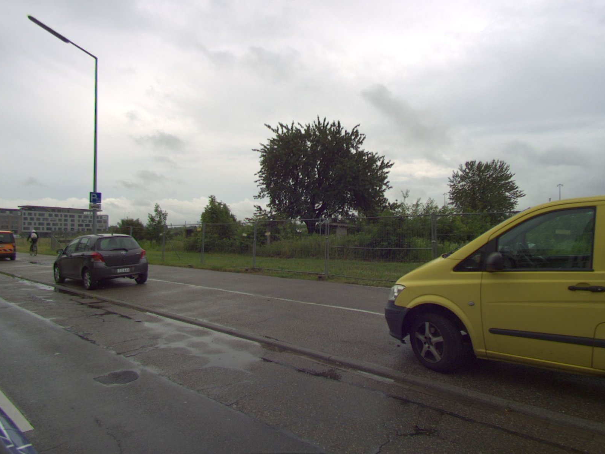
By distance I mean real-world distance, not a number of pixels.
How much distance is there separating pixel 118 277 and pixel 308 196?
2208 centimetres

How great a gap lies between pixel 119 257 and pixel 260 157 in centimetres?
2438

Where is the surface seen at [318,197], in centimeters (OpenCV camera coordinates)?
(133, -245, 3214)

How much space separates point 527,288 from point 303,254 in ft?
61.7

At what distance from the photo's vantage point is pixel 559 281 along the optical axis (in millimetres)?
3495

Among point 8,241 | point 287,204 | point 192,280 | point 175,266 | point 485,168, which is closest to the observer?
point 192,280

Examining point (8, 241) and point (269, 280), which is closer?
point (269, 280)

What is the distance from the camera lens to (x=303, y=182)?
1224 inches

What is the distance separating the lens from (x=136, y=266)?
1090 cm

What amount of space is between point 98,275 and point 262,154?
24866 millimetres

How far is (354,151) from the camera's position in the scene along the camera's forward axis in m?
31.3

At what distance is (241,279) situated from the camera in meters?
12.5

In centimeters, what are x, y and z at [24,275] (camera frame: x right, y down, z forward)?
(-1088, 185, 1445)

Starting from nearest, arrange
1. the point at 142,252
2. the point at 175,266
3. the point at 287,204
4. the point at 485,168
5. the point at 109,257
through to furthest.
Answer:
1. the point at 109,257
2. the point at 142,252
3. the point at 175,266
4. the point at 287,204
5. the point at 485,168

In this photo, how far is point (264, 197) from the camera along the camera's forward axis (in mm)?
33323

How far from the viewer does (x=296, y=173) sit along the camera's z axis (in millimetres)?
34880

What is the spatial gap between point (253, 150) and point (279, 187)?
14.6ft

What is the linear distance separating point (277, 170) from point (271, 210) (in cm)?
355

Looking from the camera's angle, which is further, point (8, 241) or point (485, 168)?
point (485, 168)

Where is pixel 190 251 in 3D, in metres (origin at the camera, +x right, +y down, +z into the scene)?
(-9.10, 1.95, 30.23)

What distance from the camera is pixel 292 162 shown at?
30592mm

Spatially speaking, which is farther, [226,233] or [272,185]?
[272,185]

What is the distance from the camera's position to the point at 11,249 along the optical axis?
867 inches
